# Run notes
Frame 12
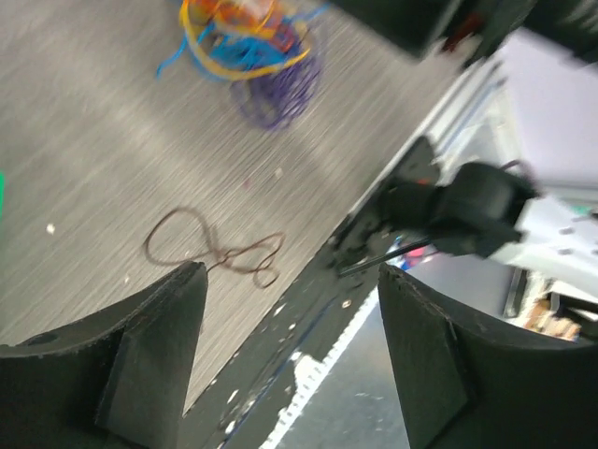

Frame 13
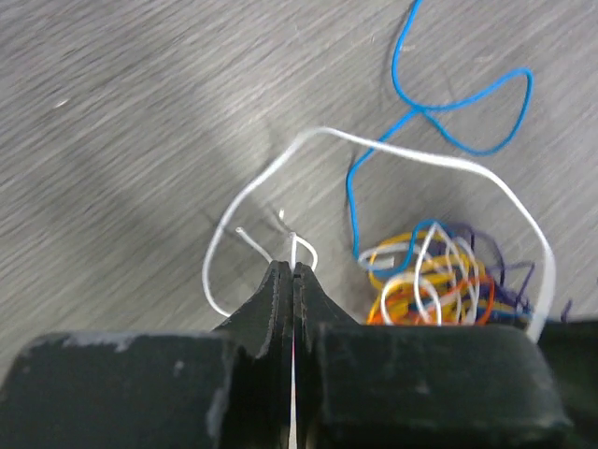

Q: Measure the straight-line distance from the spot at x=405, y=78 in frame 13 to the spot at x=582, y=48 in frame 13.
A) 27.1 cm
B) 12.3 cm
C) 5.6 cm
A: B
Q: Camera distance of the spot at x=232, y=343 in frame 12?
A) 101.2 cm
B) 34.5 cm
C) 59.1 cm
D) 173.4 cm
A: B
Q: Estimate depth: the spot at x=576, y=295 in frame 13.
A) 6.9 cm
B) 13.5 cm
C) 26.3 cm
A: C
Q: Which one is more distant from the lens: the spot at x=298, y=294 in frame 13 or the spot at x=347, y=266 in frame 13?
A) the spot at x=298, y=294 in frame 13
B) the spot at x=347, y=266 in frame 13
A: B
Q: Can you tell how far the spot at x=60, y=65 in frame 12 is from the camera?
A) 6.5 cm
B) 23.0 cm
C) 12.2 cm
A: B
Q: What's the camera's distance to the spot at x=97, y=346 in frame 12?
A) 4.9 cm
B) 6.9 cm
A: B
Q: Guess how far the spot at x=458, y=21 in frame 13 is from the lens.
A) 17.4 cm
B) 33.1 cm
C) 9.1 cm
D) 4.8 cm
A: A
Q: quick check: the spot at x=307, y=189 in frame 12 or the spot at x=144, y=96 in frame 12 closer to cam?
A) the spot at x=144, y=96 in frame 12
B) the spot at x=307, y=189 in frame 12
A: A
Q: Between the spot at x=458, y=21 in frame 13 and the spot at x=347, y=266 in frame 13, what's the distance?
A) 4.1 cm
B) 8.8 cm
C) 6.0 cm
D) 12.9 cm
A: D
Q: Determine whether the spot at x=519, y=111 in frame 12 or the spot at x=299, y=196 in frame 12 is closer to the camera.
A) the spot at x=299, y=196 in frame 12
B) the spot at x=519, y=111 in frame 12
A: A
